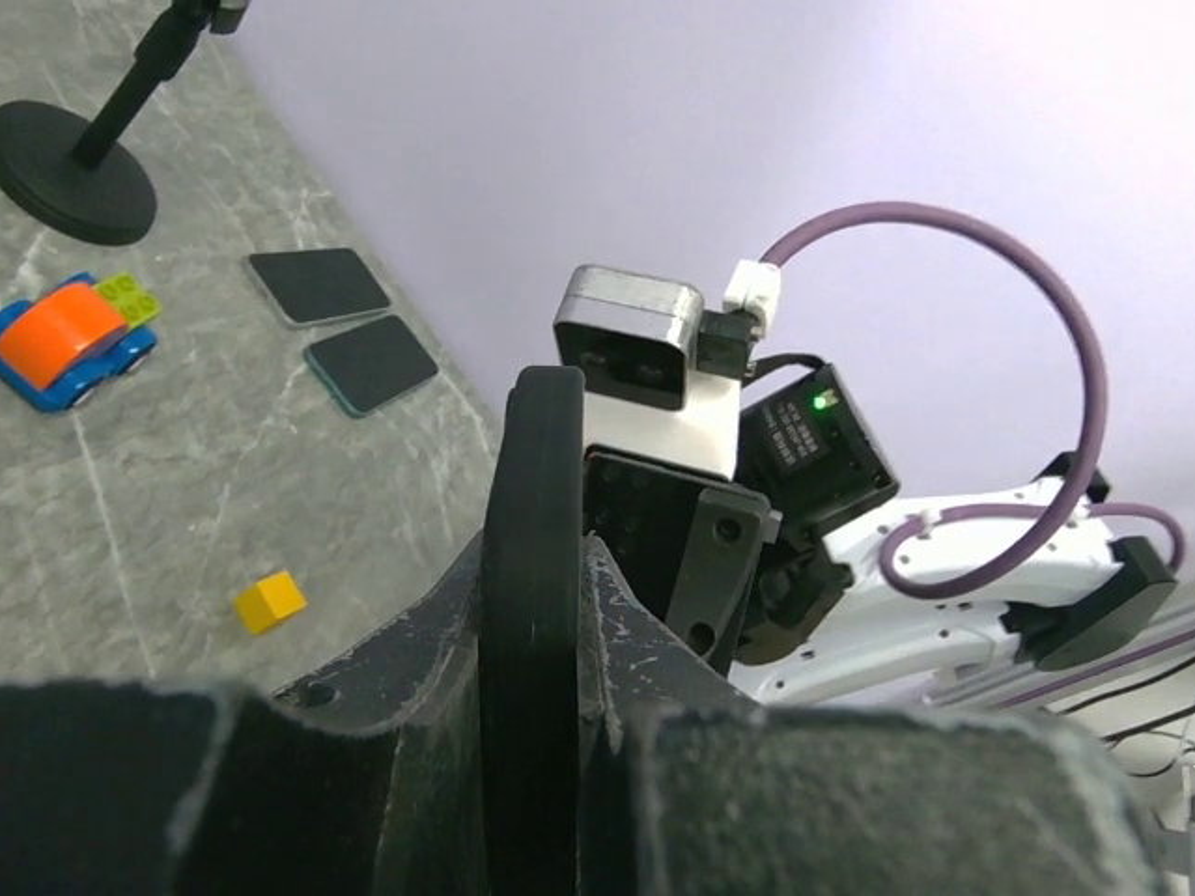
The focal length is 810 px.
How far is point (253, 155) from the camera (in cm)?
73.3
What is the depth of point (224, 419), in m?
0.541
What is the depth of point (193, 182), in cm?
64.7
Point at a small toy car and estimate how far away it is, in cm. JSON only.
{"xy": [55, 344], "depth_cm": 41.7}
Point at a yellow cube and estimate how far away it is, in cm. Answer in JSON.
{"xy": [269, 602], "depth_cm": 46.1}
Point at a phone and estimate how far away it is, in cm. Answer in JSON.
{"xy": [374, 363], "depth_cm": 69.8}
